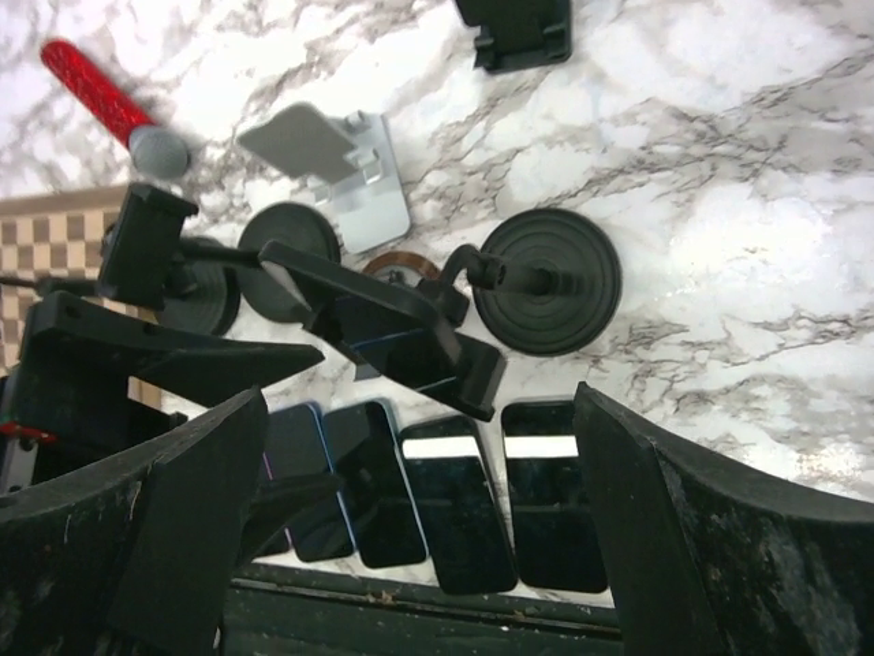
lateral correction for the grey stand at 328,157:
Left.
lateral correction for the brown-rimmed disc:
Left.
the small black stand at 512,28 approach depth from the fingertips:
13 inches.
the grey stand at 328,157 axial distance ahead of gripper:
11 inches.
